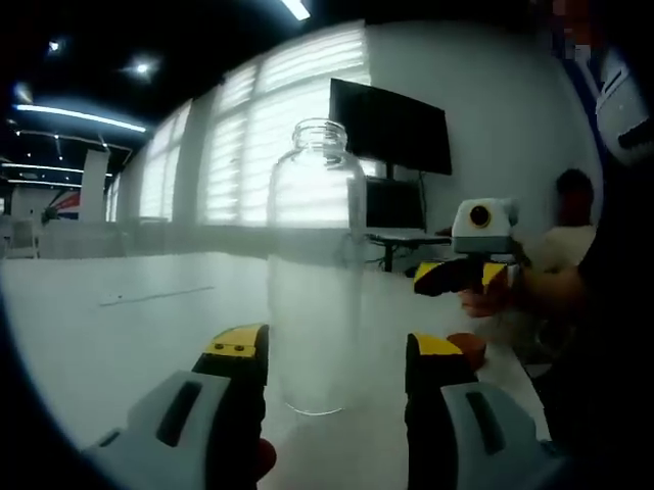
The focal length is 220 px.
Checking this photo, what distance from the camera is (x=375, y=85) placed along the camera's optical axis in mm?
1178

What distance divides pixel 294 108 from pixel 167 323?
5.690 ft

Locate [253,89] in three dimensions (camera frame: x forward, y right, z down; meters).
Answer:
(1.667, -0.805, -1.522)

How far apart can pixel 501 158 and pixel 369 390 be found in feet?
4.255

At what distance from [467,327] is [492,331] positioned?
0.137 ft

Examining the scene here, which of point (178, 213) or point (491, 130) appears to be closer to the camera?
point (491, 130)

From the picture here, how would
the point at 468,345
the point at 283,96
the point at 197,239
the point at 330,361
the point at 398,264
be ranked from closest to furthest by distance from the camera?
1. the point at 330,361
2. the point at 468,345
3. the point at 398,264
4. the point at 283,96
5. the point at 197,239

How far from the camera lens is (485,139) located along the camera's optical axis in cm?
90.0

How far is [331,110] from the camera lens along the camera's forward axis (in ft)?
2.546

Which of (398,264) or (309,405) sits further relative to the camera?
(398,264)

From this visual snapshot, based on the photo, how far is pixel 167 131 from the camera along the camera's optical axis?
2.385m

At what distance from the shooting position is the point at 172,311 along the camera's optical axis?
26.4 cm

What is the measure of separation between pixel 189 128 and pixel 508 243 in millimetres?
3183

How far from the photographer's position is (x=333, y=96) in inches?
30.29

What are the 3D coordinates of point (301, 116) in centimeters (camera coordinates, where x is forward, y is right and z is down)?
(146.6, -24.8, -96.0)

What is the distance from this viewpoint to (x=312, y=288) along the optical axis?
0.117 meters

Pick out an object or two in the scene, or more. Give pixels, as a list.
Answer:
- lidless clear bottle (318, 270)

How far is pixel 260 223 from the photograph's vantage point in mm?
1536
